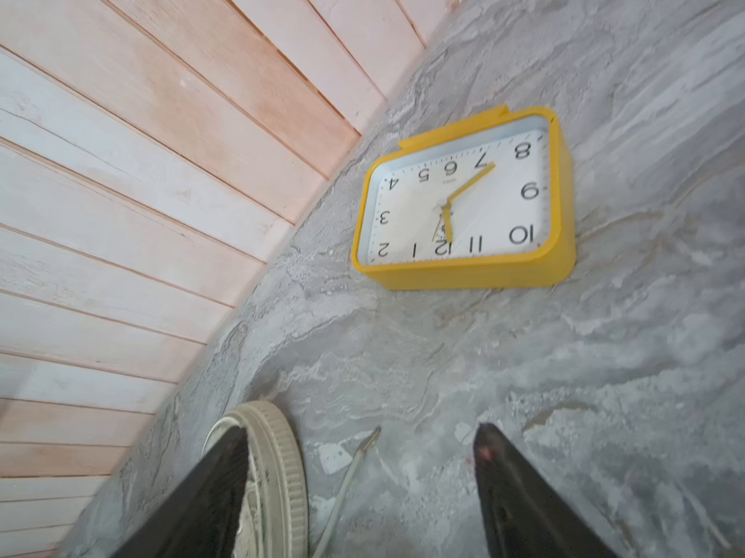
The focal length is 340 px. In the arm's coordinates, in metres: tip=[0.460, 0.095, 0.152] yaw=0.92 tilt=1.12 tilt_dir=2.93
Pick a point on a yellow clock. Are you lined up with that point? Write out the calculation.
Yellow clock: pixel (465, 203)
Where the gripper would land, going straight down: (527, 447)
Offset right in the image ≈ 0.001 m
Offset up in the image ≈ 0.134 m
Image right, in the arm's axes = (cos(yaw), sin(yaw)) = (cos(0.92), sin(0.92)) = (0.606, 0.796)
Image up, in the arm's axes = (-sin(yaw), cos(yaw)) = (-0.796, 0.606)
Move = offset right * image right + offset up * image up = 0.001 * (0.606, 0.796) + 0.134 * (-0.796, 0.606) = (-0.106, 0.082) m
New position = tip + move = (0.460, 0.095) + (-0.106, 0.082) = (0.354, 0.177) m
Length of the move = sqrt((-0.106)^2 + 0.082^2) = 0.134 m
Lined up (within 0.02 m)? 0.134 >= 0.02, so no
